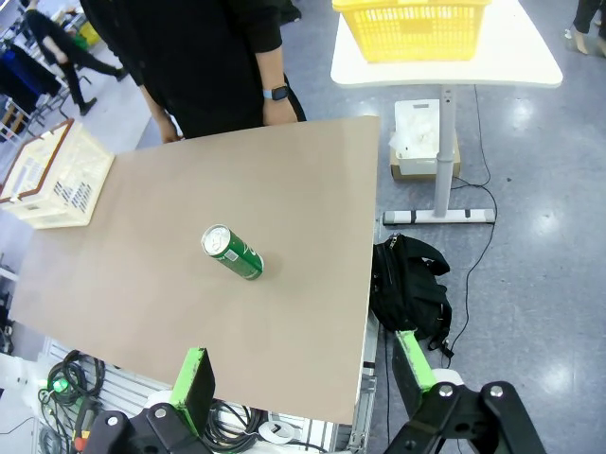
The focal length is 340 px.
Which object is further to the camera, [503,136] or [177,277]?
[503,136]

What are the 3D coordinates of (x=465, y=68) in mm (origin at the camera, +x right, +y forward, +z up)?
(385, 698, 402)

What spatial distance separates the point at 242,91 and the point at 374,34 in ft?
1.162

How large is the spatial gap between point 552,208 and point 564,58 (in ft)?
4.303

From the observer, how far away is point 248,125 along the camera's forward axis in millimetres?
896

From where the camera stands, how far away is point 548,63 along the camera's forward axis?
24.89 inches

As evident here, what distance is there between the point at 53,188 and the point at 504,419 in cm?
103.8

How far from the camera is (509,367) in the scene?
112.8cm

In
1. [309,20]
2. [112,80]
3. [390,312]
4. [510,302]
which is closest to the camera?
[390,312]

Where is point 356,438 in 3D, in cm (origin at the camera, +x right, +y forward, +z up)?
(17.7, 105.0, -72.5)

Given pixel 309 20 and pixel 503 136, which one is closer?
pixel 503 136

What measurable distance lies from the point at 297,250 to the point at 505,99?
176.4 cm

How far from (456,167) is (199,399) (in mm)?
1581

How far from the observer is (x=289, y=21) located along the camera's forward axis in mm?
2625

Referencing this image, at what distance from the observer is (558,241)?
49.67 inches

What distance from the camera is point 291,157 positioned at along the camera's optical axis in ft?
2.371

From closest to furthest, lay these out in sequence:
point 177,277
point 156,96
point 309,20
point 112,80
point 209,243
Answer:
point 209,243 → point 177,277 → point 156,96 → point 309,20 → point 112,80

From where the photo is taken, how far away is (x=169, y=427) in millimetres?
98

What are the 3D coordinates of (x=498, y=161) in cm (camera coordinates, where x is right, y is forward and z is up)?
(97.7, 151.9, 37.1)

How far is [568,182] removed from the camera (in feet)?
4.417

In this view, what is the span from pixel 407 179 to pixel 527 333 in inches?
36.35

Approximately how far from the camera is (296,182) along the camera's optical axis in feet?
2.270
